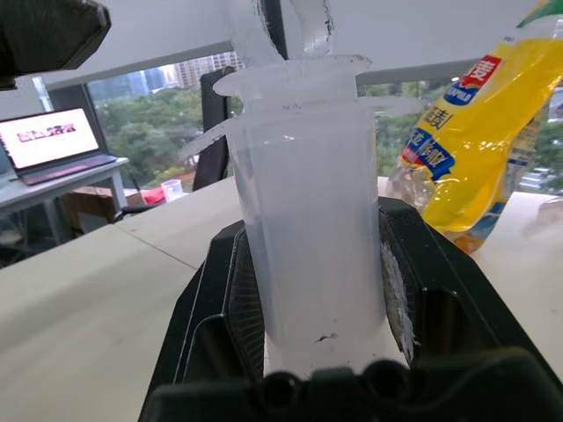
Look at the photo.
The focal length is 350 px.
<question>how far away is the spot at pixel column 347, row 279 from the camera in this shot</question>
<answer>Around 0.08 m.</answer>
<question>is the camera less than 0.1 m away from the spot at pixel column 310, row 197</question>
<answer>yes</answer>
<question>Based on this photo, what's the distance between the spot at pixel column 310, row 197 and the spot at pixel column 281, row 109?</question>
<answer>approx 0.02 m</answer>
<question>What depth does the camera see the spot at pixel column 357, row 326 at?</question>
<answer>About 0.08 m from the camera.</answer>
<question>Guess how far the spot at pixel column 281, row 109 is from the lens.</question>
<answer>About 0.07 m from the camera.</answer>
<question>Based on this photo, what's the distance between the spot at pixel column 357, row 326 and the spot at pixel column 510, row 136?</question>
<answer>Roughly 0.25 m in a straight line.</answer>
